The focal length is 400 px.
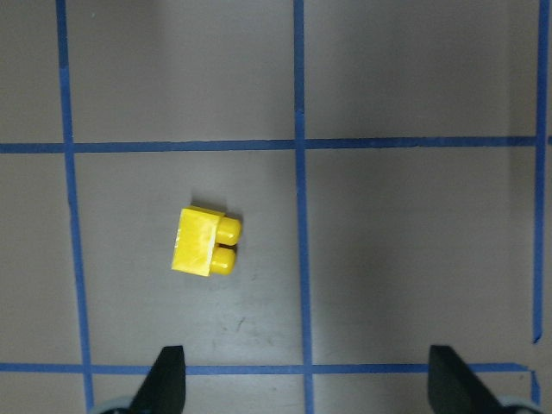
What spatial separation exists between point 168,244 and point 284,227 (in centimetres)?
12.1

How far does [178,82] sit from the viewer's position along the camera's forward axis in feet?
1.296

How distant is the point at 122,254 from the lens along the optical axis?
415 mm

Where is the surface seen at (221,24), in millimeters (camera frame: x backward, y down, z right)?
(-385, -176, -57)

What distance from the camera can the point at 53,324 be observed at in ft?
1.395

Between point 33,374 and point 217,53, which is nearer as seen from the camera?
point 217,53

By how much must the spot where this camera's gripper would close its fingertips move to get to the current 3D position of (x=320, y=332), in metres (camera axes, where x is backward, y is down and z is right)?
(-0.255, 0.073, 0.030)

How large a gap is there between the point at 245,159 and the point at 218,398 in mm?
258

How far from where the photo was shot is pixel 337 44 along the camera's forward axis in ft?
1.253

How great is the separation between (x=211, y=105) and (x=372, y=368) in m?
0.317

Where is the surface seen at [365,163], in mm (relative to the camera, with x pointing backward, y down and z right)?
(-395, -42, 84)

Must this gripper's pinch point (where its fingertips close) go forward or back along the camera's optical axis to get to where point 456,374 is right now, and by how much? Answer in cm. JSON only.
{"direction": "back", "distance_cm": 3.7}

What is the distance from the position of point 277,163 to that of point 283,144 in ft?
0.065

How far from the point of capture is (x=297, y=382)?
0.422 meters

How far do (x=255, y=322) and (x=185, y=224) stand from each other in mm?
126

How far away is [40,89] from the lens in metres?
0.400

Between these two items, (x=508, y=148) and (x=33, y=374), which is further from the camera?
(x=33, y=374)

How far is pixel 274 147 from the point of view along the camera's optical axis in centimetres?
39.7

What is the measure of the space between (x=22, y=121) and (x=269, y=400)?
38.7 cm

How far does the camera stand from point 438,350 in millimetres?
138

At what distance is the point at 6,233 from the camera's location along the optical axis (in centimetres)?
41.6

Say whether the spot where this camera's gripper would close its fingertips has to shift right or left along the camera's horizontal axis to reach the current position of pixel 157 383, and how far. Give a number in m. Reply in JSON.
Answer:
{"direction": "left", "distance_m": 0.048}

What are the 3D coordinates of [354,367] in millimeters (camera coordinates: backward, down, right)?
(-419, 170, 78)

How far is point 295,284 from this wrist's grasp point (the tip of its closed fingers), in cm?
25.1

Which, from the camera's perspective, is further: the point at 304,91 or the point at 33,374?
the point at 33,374
